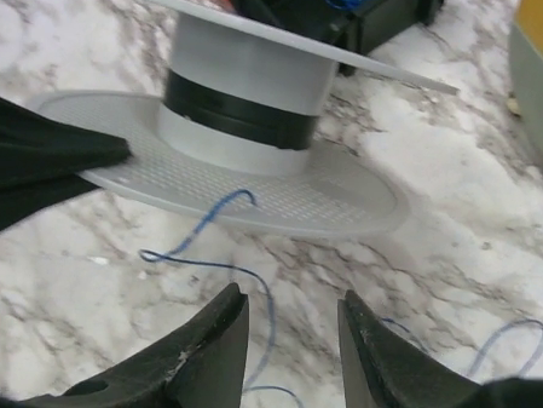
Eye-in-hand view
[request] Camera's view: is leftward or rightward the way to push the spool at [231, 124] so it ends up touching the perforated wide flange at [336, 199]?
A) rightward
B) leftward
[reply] A
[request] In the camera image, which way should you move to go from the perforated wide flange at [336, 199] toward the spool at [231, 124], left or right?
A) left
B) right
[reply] A
